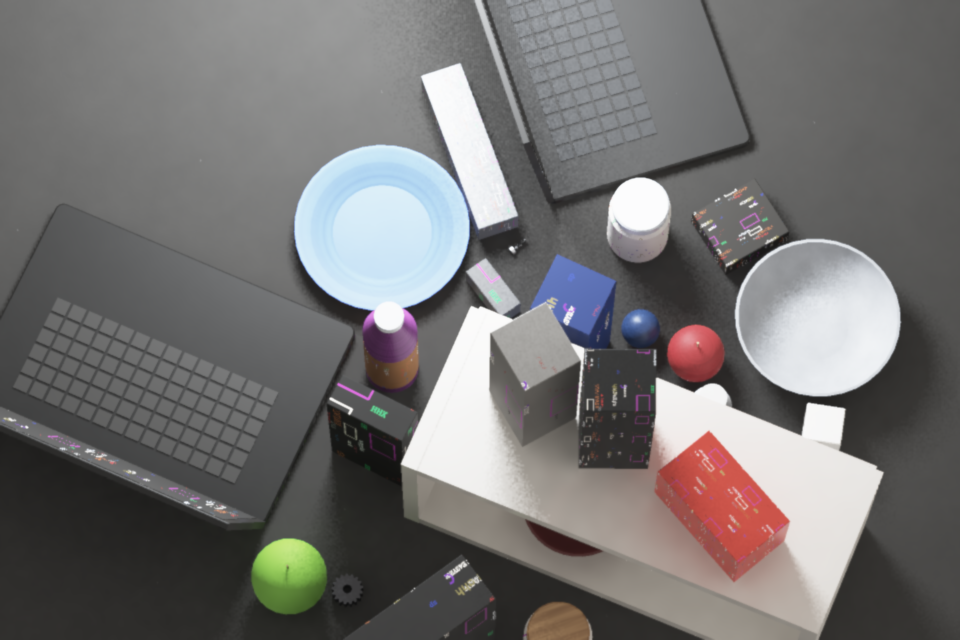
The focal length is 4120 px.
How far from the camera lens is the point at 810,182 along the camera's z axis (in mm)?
4515

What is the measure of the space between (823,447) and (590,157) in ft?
1.60

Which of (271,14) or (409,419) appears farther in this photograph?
(271,14)

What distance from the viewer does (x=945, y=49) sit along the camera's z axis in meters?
4.56

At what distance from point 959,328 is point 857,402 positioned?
0.14 metres

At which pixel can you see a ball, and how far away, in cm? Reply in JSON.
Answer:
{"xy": [640, 328], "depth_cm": 442.0}

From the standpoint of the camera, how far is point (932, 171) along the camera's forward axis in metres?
4.52

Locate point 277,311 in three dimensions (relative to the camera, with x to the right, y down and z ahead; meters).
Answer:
(-0.219, -0.009, 4.455)

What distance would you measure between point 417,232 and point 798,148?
430 mm

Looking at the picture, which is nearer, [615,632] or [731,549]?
[731,549]

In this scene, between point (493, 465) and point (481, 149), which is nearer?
point (493, 465)

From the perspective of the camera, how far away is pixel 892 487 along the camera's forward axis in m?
4.41

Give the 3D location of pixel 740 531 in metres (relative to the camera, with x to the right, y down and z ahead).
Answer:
(0.259, 0.210, 4.100)

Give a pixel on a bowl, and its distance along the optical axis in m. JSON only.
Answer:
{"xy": [817, 317], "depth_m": 4.463}

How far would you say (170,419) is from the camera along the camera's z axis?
441.7cm

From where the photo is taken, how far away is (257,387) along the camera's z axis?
4.43 m

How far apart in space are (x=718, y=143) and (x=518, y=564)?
52.2 centimetres

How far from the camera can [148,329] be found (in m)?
4.45

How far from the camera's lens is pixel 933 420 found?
4.43 meters
